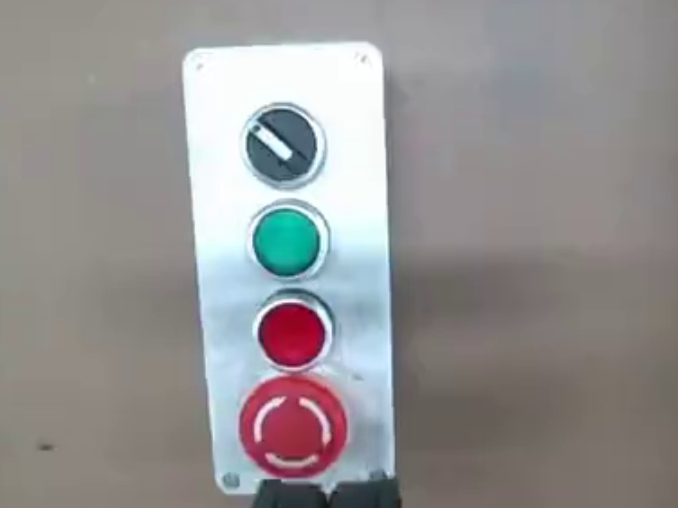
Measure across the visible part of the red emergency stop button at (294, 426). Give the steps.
Actual span ~ 3.8 cm
Opposite edges: (238, 426), (347, 426)
Apparent span = 347 - 238 = 109 px
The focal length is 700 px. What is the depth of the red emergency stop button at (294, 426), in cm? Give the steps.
Depth = focal length * actual span / apparent span = 700 * 3.8 / 109 = 24.4 cm
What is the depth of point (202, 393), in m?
0.34
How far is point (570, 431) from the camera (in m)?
0.34
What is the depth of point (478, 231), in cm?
32.0
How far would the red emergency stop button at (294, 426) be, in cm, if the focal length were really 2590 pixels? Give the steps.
Depth = focal length * actual span / apparent span = 2590 * 3.8 / 109 = 90.3 cm
